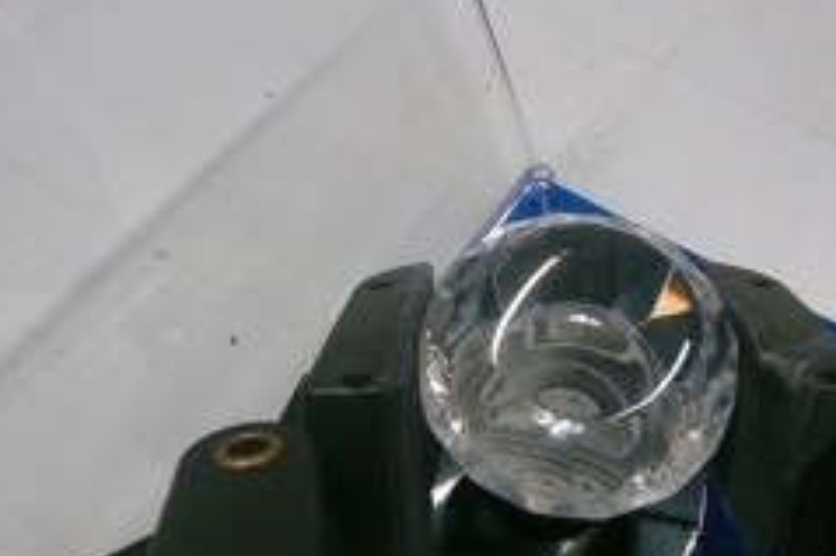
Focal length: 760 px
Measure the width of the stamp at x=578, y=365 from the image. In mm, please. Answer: 35 millimetres
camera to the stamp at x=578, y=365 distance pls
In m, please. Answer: 0.084 metres
